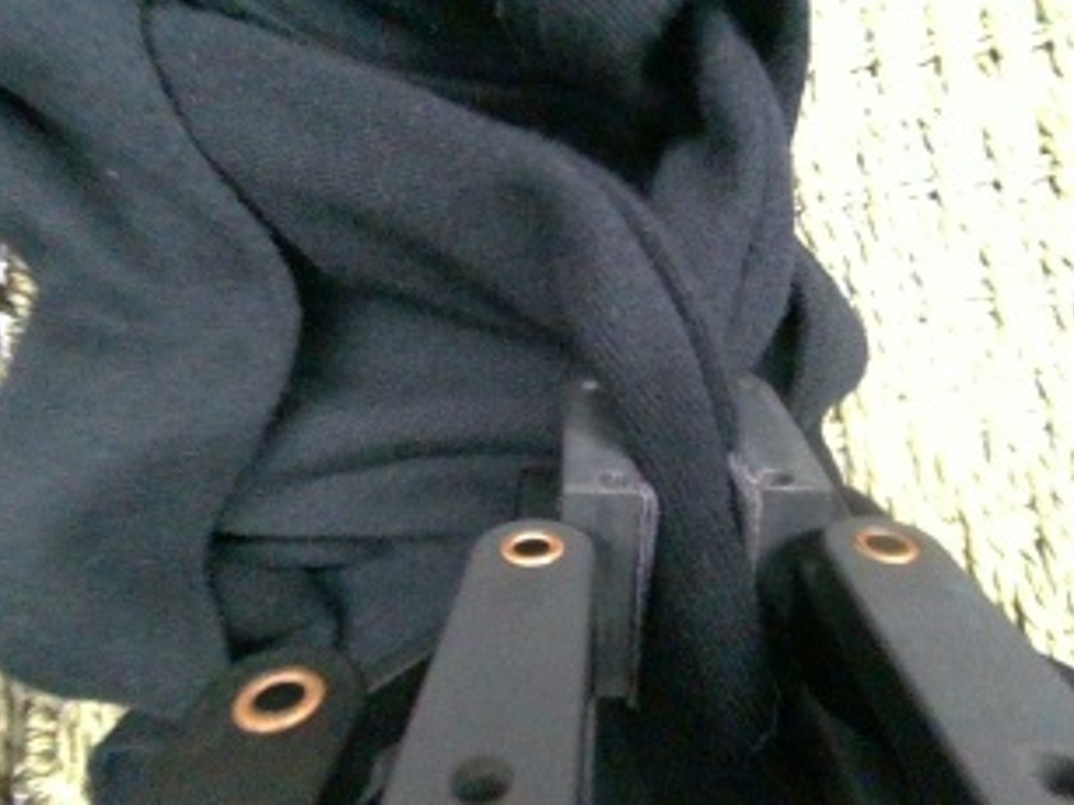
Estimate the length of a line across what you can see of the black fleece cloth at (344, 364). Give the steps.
Real span ≈ 13.6 cm
Endpoints: (15, 364), (858, 364)
Span in pixels = 858 − 15 = 843 px
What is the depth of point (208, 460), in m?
0.102
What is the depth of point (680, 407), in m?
0.084
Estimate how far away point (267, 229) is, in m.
0.105
